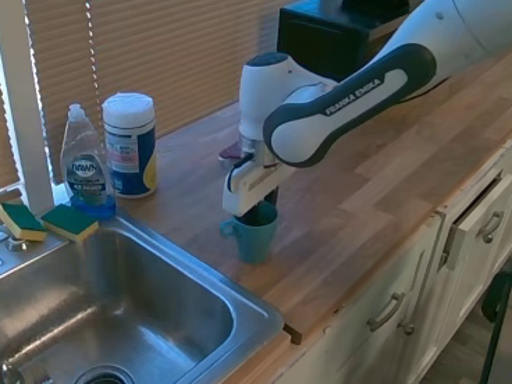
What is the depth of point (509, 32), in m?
0.67
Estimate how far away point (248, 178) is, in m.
0.93
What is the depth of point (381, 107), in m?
0.74
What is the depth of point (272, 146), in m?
0.82
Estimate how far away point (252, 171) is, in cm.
94.0
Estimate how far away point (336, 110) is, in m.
0.76
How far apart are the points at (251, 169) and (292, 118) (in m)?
0.17
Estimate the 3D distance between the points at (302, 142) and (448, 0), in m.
0.25
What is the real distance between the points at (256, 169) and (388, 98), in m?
0.28
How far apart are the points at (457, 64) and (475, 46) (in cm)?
3.0
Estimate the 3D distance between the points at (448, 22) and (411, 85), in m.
0.09
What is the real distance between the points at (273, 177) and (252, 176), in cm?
7.7
